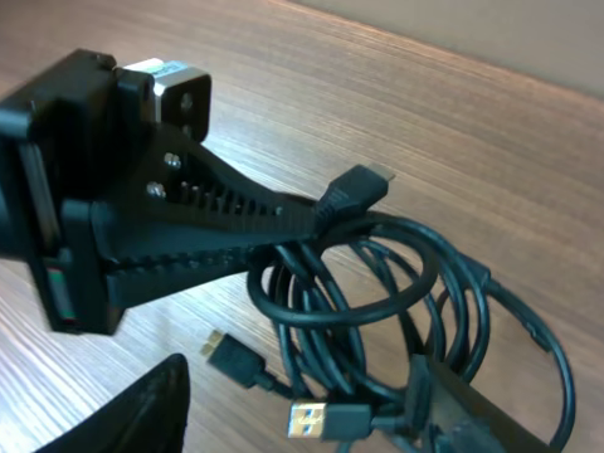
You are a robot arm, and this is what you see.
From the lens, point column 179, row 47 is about 55.1 cm away.
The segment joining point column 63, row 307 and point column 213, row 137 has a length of 35.5 cm.
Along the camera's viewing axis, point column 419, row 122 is 44.3 cm out.
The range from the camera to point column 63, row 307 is 15.6 cm.
